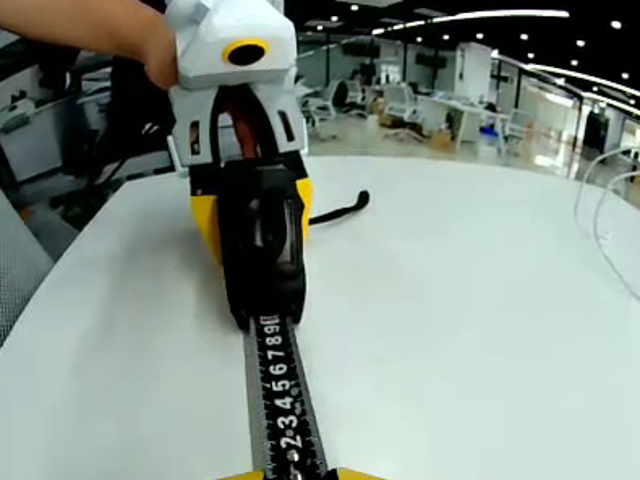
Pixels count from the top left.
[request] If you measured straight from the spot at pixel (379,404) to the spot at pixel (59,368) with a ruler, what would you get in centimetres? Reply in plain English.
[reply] Taking depth into account, the spot at pixel (379,404) and the spot at pixel (59,368) are 18.4 cm apart.
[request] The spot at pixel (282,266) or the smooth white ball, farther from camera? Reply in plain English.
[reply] I can't spot any smooth white ball.
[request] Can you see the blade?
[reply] yes
